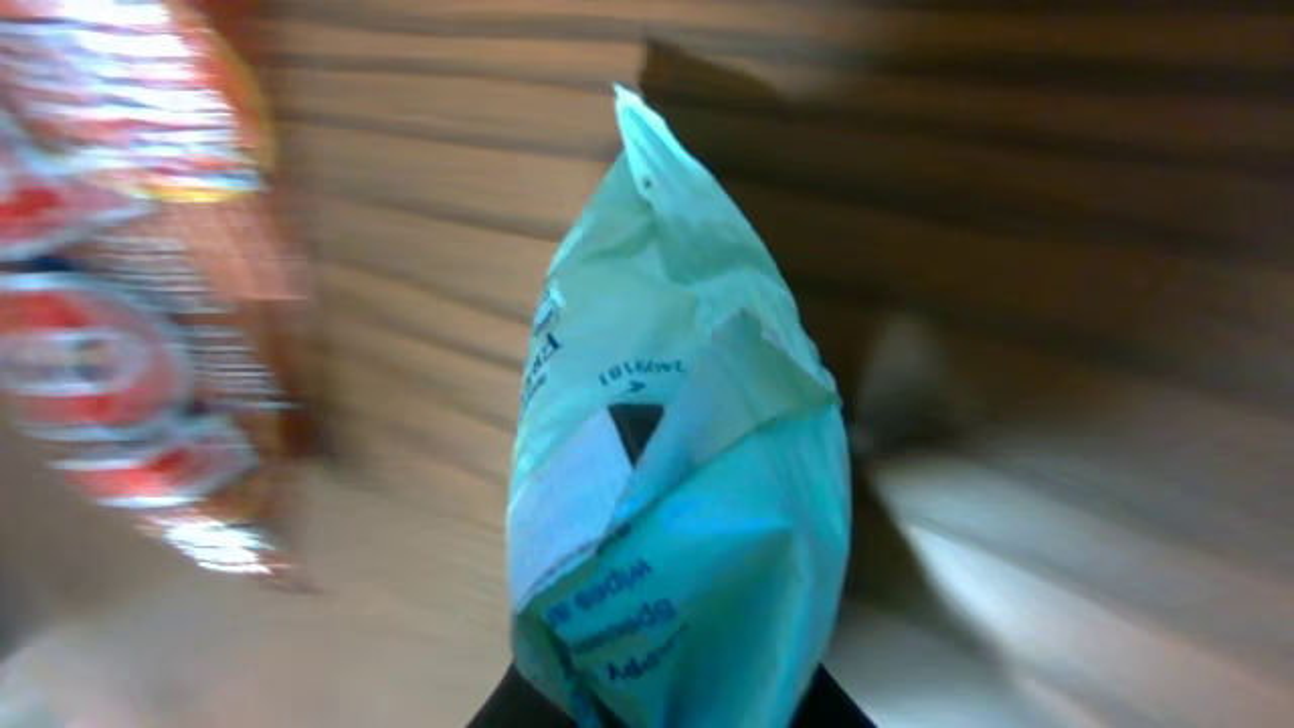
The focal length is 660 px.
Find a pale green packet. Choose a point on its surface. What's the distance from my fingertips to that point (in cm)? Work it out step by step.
Where the fingertips would meet: at (639, 602), depth ≈ 9.5 cm
Pale green packet: at (680, 544), depth ≈ 5.5 cm
Ahead = object depth - fingertip depth = 5.5 - 9.5 = -4.0 cm
Right of the fingertips ≈ 0.3 cm
Down from the fingertips ≈ -1.9 cm
Distance = √(ahead² + right² + down²) = √((-4.0)² + 0.3² + (-1.9)²) = 4.4 cm
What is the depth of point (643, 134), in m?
0.075
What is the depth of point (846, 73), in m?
0.067
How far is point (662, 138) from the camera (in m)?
0.075
